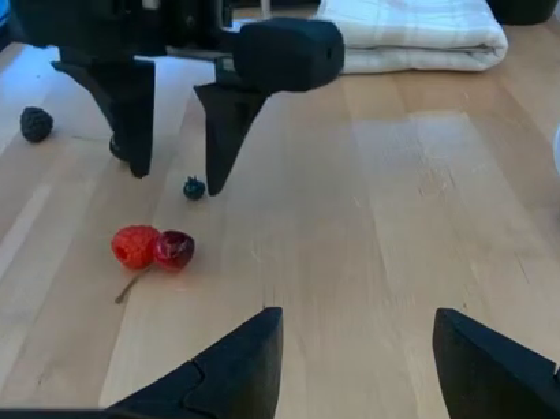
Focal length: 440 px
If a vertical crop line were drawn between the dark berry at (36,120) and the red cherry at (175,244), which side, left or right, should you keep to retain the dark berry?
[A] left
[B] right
A
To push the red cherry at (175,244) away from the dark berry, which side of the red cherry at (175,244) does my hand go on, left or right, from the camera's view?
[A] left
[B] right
A
